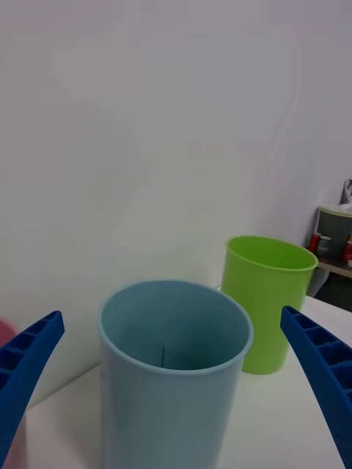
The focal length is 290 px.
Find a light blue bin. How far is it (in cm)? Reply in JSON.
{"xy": [172, 395], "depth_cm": 24.4}
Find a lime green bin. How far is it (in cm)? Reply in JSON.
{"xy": [268, 293], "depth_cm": 47.6}
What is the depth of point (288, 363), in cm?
57.4
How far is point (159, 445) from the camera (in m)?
0.271
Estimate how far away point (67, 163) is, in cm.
36.4
